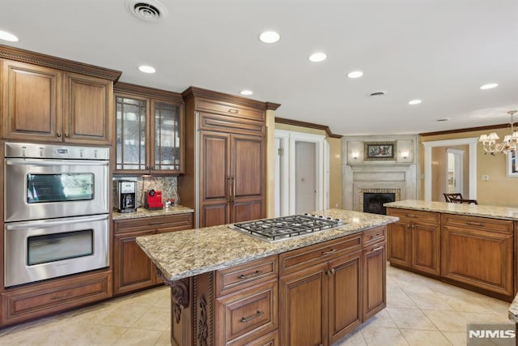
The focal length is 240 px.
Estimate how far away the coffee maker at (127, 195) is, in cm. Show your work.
Edges: (126, 180), (126, 212)
True size ≈ 38.4 cm
Size in the image = 212 − 180 = 32 px
Distance from the camera = focal length × true size / size in the image = 240 × 38.4 / 32 = 288.0 cm
